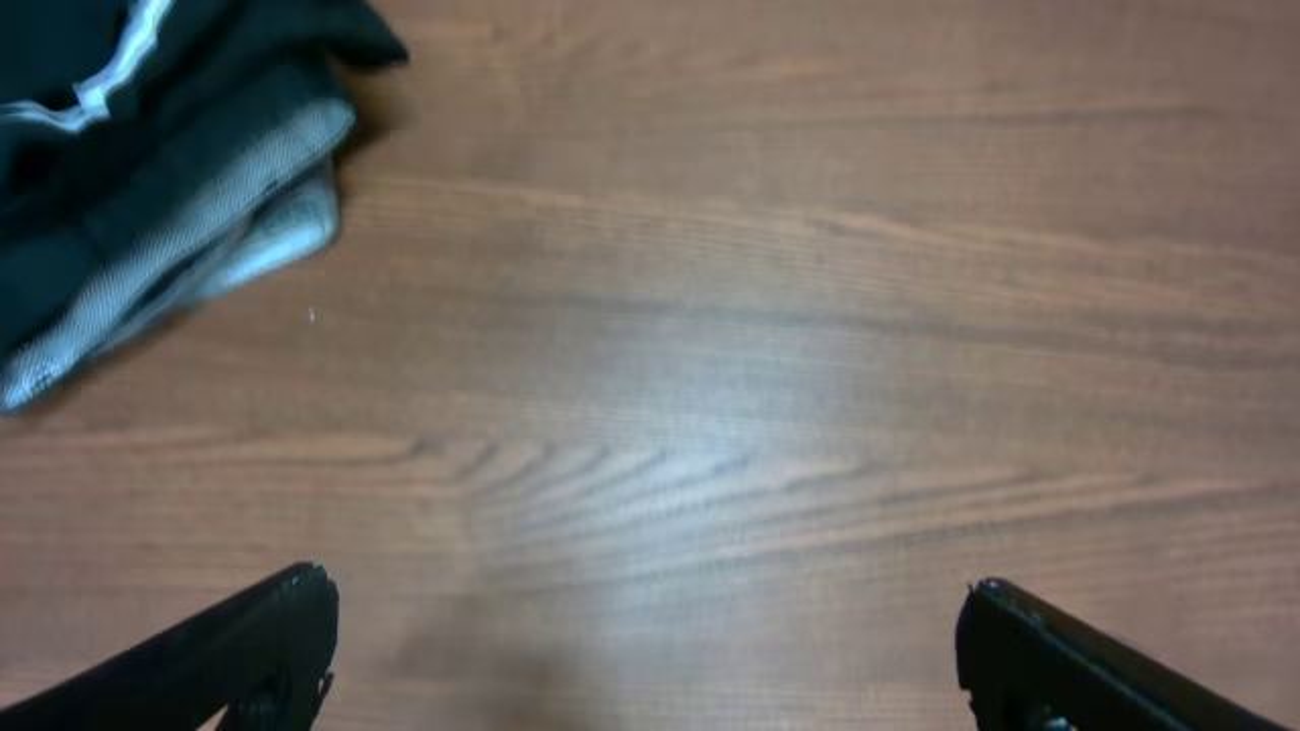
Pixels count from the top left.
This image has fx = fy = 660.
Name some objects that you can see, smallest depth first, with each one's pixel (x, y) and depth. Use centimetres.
- dark folded cloth: [74, 204], 28.6 cm
- dark folded cloth: [244, 224], 35.0 cm

